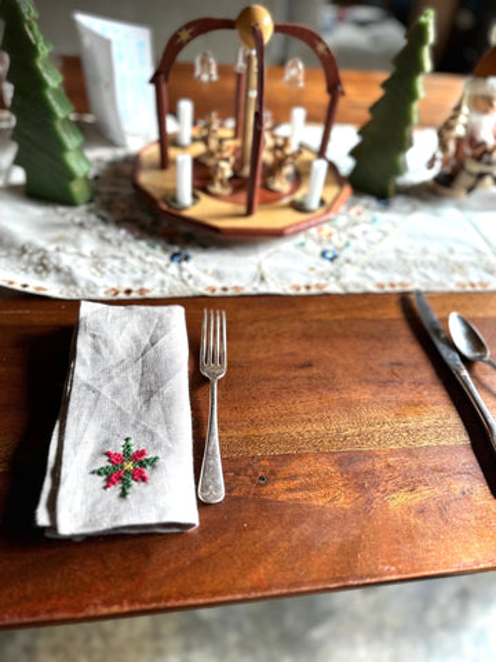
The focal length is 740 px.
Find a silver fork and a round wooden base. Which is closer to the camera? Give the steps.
Silver fork: pixel (212, 374), depth ≈ 68.2 cm
Round wooden base: pixel (236, 202), depth ≈ 83.0 cm
Compare the depths: 68.2 < 83.0
Closer: silver fork
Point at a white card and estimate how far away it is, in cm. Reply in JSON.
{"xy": [119, 77], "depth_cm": 89.2}
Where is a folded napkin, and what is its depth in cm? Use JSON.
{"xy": [121, 426], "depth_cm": 62.4}
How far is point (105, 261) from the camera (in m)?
0.786
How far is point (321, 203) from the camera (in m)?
0.848
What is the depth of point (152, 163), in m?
0.873
